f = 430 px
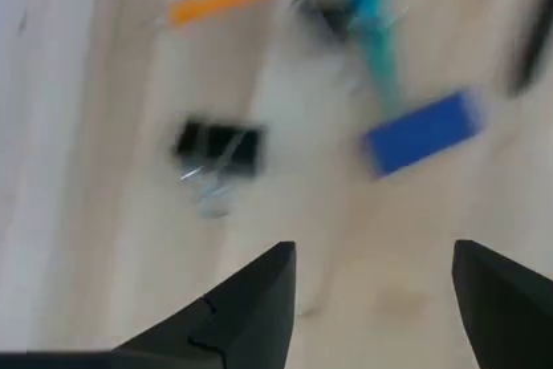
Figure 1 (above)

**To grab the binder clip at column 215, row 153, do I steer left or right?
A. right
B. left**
B.

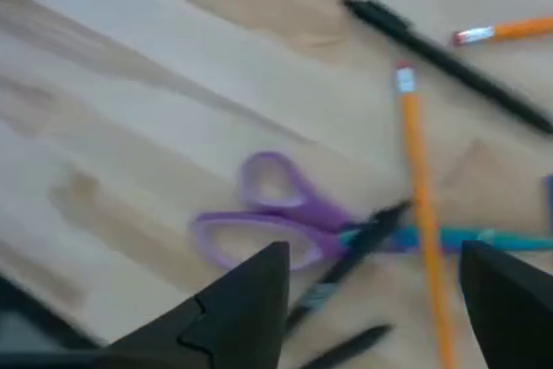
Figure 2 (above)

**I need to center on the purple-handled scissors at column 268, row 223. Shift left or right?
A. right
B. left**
B.

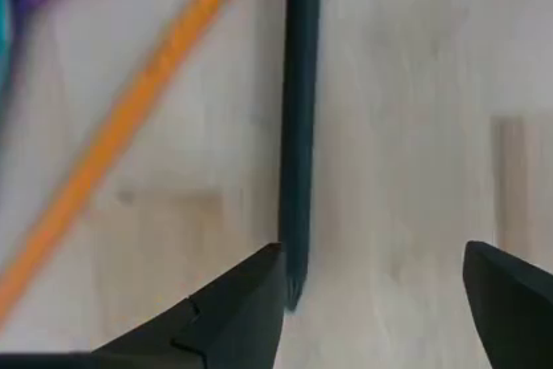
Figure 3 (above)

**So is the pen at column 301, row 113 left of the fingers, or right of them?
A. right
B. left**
B.

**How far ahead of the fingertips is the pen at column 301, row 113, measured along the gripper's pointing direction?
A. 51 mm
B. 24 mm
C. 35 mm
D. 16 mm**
C.

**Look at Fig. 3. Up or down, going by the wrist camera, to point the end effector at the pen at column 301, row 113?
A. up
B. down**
A.

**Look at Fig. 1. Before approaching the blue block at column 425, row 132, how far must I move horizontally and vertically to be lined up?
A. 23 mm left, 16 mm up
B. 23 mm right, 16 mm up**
B.

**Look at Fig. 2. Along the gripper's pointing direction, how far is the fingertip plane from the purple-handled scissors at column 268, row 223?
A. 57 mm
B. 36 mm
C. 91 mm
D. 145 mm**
D.

